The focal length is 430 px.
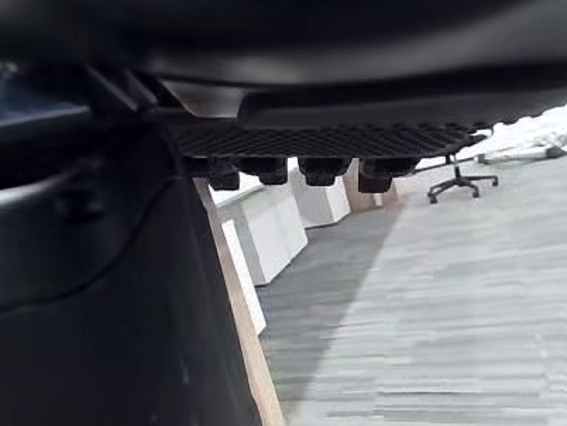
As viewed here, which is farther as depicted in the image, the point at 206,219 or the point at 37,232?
the point at 206,219

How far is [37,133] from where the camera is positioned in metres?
0.049

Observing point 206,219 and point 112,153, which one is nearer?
point 112,153

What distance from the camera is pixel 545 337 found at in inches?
55.08

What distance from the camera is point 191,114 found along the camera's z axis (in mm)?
62

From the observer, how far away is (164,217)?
0.057m

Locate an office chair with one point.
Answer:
(456, 177)

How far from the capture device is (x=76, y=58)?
0.164ft

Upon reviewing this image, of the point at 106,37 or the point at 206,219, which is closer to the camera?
the point at 106,37

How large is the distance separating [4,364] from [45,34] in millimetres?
37

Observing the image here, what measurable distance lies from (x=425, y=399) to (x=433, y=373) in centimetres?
13.9

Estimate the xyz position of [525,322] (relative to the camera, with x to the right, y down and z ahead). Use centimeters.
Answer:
(86.0, 39.4, 152.2)

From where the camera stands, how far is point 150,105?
5.8 centimetres

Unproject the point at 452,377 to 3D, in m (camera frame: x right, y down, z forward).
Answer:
(0.534, 0.522, 1.317)

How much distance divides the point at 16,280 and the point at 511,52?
0.059 metres

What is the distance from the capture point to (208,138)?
73 millimetres

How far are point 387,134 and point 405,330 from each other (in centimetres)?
172.4

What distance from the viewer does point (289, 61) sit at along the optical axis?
50 mm
